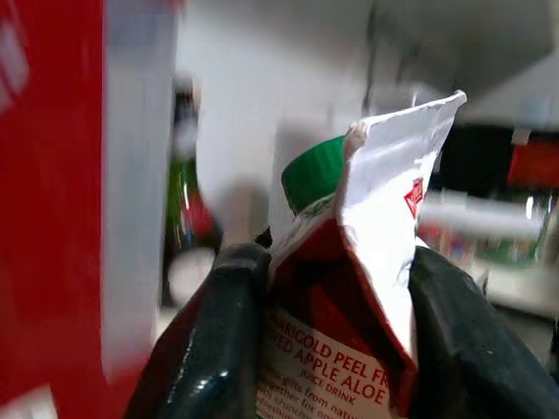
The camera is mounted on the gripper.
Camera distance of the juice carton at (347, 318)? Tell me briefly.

Looks like 7.0 cm.

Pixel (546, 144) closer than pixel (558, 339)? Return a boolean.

false

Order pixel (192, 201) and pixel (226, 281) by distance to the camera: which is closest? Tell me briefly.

Pixel (226, 281), by the look of it.

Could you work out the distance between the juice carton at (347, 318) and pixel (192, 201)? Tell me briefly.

Close to 35.8 cm.

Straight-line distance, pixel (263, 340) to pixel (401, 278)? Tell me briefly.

Estimated: 3.2 cm.

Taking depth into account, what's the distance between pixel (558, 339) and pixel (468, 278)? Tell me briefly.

That's roughly 43.1 cm.

